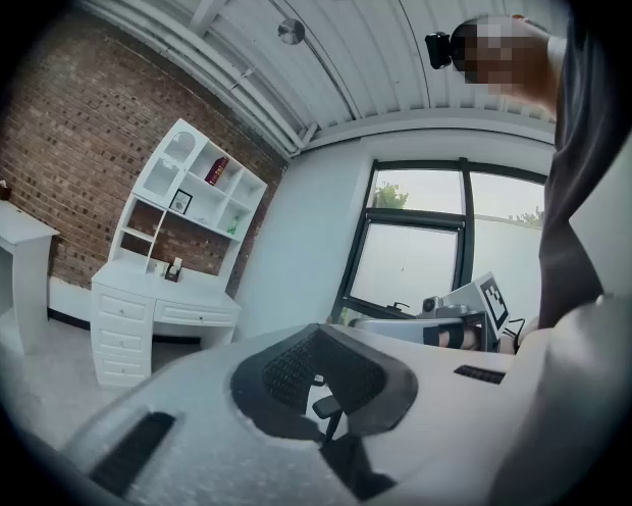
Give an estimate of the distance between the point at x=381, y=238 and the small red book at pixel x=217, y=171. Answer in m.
1.54
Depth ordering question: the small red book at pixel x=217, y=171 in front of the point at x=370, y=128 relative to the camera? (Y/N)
Y
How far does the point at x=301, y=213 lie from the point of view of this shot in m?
1.56
